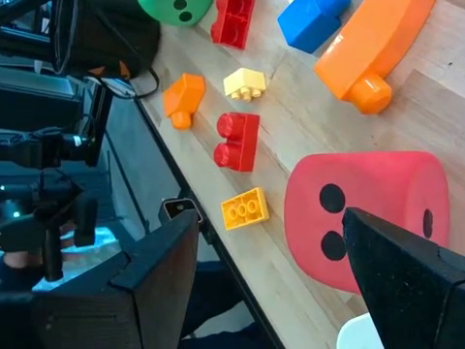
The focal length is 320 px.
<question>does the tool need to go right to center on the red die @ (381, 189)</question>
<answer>yep</answer>
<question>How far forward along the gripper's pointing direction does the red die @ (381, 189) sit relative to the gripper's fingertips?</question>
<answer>about 0.056 m</answer>
